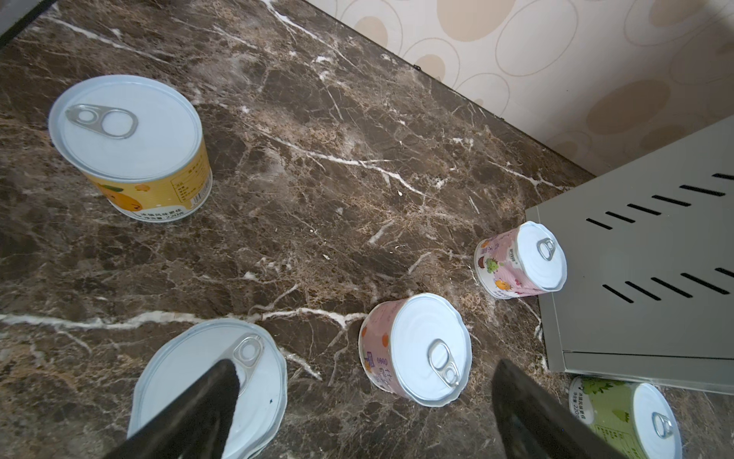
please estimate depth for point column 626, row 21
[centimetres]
Approximately 34.9 cm.
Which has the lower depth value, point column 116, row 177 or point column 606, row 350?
Pretty sure it's point column 116, row 177.
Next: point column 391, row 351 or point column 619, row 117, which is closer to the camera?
Point column 391, row 351, I think.
